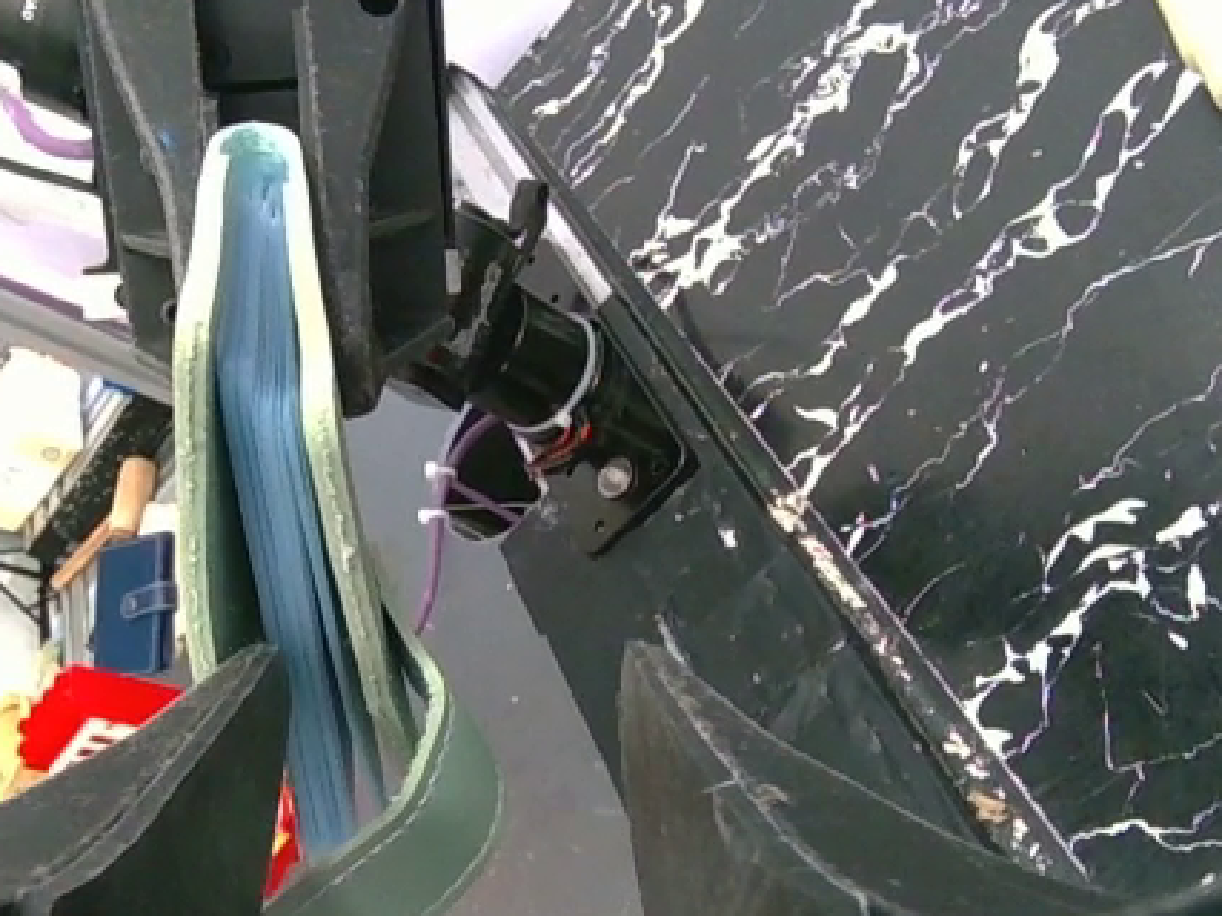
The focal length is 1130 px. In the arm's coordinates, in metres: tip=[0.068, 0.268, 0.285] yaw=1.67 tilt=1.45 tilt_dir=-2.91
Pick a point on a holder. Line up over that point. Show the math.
Holder: pixel (267, 399)
Going straight down, the gripper lands at: (451, 673)
Error right in the picture ≈ 0.004 m
Error up in the picture ≈ 0.025 m
Picture right, in the arm's axes = (cos(yaw), sin(yaw)) = (cos(1.67), sin(1.67)) = (-0.099, 0.995)
Picture up, in the arm's axes = (-sin(yaw), cos(yaw)) = (-0.995, -0.099)
Move = error right * picture right + error up * picture up = 0.004 * (-0.099, 0.995) + 0.025 * (-0.995, -0.099) = (-0.025, 0.002) m
Goal = tip + move = (0.068, 0.268) + (-0.025, 0.002) = (0.043, 0.270) m
Distance to move = sqrt((-0.025)^2 + 0.002^2) = 0.025 m
Already lined up (within 0.02 m)? 0.025 >= 0.02, so no
